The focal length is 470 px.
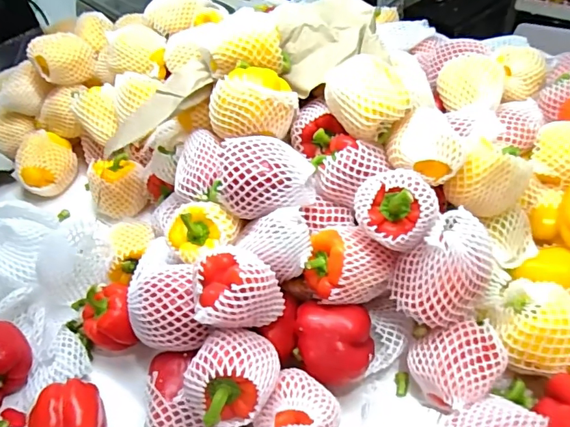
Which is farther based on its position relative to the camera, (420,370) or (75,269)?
(75,269)

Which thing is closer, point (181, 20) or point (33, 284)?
point (33, 284)

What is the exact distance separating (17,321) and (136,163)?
1.033ft

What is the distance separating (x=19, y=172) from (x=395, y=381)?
0.74m

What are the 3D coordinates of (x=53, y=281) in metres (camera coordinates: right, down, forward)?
(-0.319, 0.093, 0.647)

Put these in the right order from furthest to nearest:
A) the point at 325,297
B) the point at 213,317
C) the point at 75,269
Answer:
the point at 75,269, the point at 325,297, the point at 213,317

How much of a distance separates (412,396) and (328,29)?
0.52 meters

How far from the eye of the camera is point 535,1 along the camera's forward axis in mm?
2362

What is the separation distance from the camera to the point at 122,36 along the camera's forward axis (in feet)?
2.68

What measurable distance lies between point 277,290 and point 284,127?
235mm

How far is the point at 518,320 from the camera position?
1.763 feet

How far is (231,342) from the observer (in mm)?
488

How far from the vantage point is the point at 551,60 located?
2.930ft

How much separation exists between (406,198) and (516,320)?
0.20 meters

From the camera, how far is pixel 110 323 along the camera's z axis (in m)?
0.62

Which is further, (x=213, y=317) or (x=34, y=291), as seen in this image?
(x=34, y=291)

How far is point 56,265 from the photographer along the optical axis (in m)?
0.64

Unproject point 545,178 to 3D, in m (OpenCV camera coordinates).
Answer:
(0.379, -0.051, 0.684)

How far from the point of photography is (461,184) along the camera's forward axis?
58.8 centimetres

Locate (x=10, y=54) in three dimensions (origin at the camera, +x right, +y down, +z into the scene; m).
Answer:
(-0.662, -0.383, 1.132)

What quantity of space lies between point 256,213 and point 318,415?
23.9 centimetres

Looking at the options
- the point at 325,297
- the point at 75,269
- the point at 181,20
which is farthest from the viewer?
the point at 181,20

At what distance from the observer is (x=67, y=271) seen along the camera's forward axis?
64.4cm
